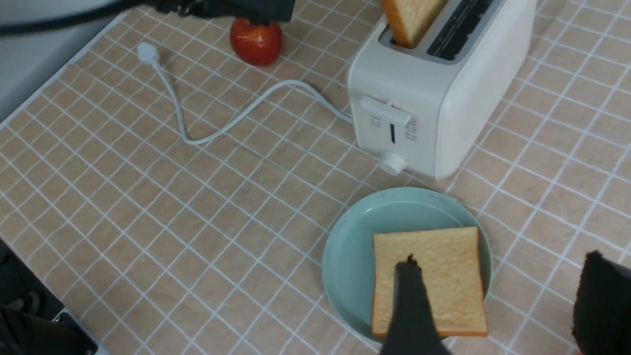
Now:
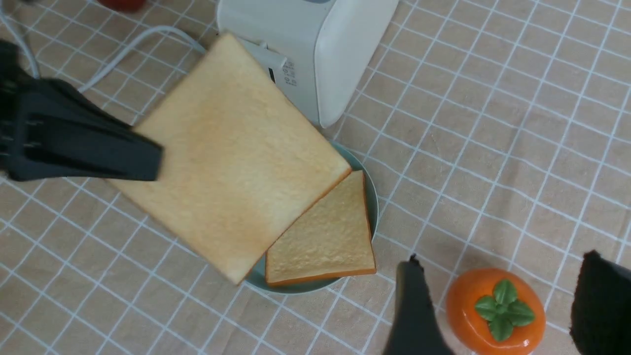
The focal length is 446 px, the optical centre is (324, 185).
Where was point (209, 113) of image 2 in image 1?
moved
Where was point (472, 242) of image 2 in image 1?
hidden
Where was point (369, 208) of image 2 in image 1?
[483, 266]
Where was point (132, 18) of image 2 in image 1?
[265, 72]
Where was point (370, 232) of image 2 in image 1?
[483, 292]
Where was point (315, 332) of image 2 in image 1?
out of view
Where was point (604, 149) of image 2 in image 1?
out of view
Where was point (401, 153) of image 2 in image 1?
[519, 211]
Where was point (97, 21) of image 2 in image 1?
[235, 74]
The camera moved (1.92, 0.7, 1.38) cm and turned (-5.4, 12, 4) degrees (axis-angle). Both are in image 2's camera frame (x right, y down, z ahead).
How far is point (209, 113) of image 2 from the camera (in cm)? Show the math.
Match in image 1: it moved, so can't triangulate
Estimated depth: about 28.0 cm
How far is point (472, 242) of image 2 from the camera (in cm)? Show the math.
Match in image 1: hidden, so can't triangulate
Estimated depth: about 49.1 cm
